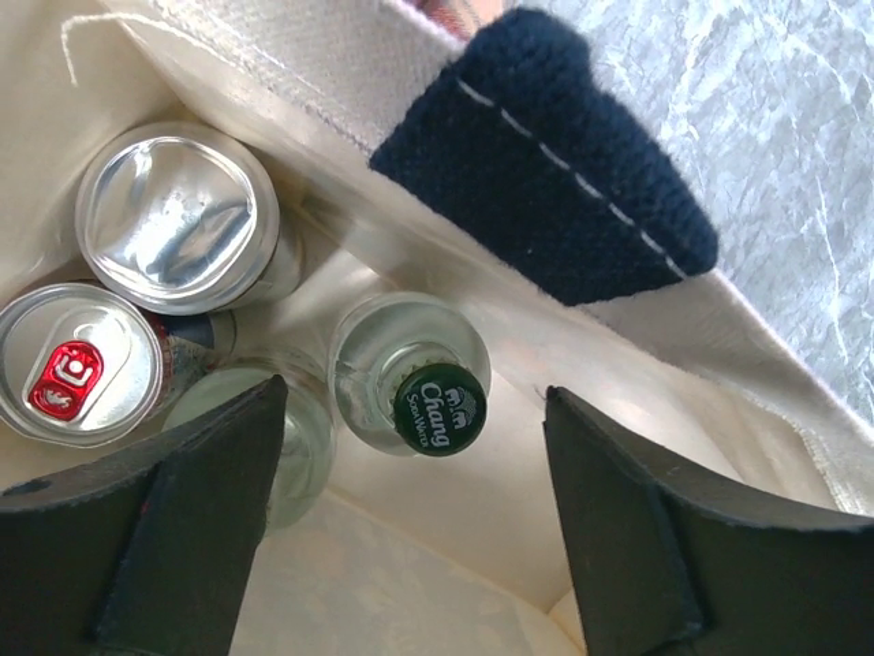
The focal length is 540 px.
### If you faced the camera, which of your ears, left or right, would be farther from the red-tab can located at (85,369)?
left

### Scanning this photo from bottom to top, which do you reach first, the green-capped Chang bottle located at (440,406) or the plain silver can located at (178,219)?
the green-capped Chang bottle

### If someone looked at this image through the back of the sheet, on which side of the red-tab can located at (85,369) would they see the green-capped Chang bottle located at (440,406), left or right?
left

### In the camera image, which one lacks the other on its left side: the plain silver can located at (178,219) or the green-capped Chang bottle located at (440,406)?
the plain silver can

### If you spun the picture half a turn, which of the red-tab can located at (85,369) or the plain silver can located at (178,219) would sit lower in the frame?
the plain silver can

